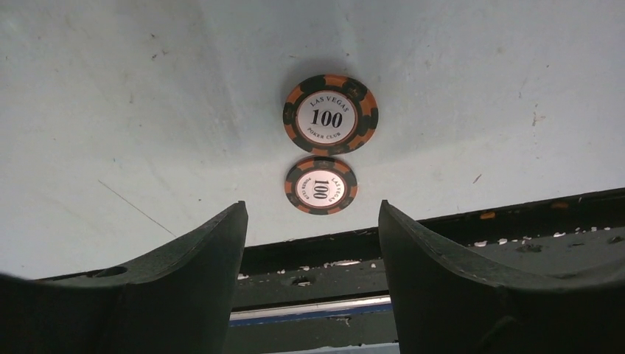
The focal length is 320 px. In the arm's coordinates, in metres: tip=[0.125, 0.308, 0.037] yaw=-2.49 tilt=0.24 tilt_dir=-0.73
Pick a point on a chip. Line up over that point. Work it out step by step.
Chip: at (331, 106)
Spot straight below the gripper: (314, 177)
Offset right in the image ≈ 0.007 m
Offset up in the image ≈ 0.042 m
Image right, in the arm's axes = (cos(yaw), sin(yaw)) = (cos(-2.49), sin(-2.49)) = (-0.795, -0.606)
Image up, in the arm's axes = (-sin(yaw), cos(yaw)) = (0.606, -0.795)
Move = offset right × image right + offset up × image up = 0.007 × (-0.795, -0.606) + 0.042 × (0.606, -0.795) = (0.020, -0.038) m
New position = tip + move = (0.125, 0.308) + (0.020, -0.038) = (0.145, 0.270) m
Distance to move = √(0.020² + (-0.038)²) = 0.043 m
Lined up before the move (within 0.02 m)? 0.043 ≥ 0.02, so no
